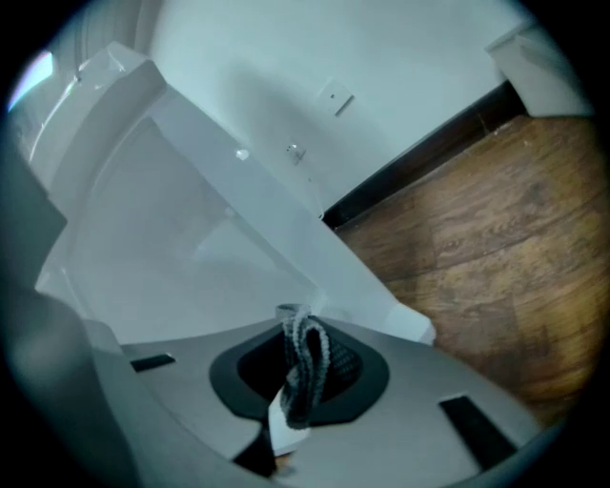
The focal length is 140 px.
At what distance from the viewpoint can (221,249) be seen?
0.241m

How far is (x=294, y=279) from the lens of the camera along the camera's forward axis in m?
0.269

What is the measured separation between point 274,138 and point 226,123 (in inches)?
12.93

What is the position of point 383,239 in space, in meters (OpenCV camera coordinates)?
(0.185, -0.009, 0.318)

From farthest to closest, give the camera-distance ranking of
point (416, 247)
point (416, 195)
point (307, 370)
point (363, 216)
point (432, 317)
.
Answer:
1. point (363, 216)
2. point (416, 195)
3. point (416, 247)
4. point (432, 317)
5. point (307, 370)

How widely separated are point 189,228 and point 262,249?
149mm

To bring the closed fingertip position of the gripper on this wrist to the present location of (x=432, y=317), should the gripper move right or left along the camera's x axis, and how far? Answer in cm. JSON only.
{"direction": "right", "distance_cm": 15.4}

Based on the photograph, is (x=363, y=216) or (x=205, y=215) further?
(x=363, y=216)

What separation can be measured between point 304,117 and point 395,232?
0.494m

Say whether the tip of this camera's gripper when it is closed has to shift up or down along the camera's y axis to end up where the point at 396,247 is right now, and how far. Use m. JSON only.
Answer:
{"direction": "up", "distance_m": 0.045}

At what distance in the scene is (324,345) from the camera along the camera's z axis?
80mm

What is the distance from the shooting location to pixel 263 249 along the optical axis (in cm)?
25.7

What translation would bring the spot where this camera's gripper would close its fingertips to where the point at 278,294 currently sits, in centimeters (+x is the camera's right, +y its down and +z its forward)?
(-4.5, 4.5, 15.5)

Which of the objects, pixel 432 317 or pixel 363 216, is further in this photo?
pixel 363 216

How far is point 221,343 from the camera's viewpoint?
0.202ft

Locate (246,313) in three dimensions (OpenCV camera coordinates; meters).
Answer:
(-0.114, 0.133, 0.247)

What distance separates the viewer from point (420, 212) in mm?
266

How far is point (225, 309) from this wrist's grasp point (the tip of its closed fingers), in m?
0.212

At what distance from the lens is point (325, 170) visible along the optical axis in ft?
1.728

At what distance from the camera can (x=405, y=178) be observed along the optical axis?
1.273ft

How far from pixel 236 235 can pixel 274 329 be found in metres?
0.206

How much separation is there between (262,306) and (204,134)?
0.878 feet

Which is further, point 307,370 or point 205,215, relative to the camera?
point 205,215

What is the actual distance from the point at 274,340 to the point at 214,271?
0.221 metres

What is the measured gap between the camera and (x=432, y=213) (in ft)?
0.762

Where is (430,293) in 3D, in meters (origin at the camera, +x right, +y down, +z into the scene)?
(0.161, 0.065, 0.147)

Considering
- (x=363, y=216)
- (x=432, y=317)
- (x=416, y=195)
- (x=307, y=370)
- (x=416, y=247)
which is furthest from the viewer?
(x=363, y=216)
